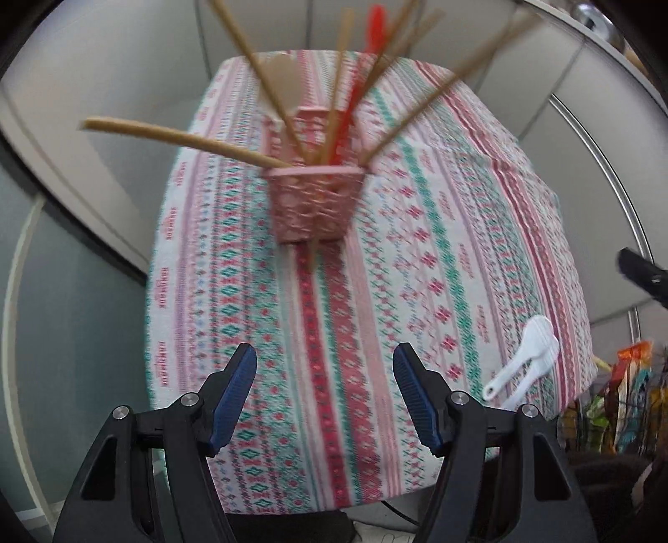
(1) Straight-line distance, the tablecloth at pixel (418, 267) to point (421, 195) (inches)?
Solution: 3.7 inches.
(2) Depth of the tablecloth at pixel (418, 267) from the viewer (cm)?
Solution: 24.4 centimetres.
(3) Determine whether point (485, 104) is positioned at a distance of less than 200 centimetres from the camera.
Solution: Yes.
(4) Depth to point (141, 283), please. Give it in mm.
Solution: 303 millimetres.
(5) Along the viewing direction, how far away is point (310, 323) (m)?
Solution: 0.216 metres.
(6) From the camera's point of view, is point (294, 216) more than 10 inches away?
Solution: No.
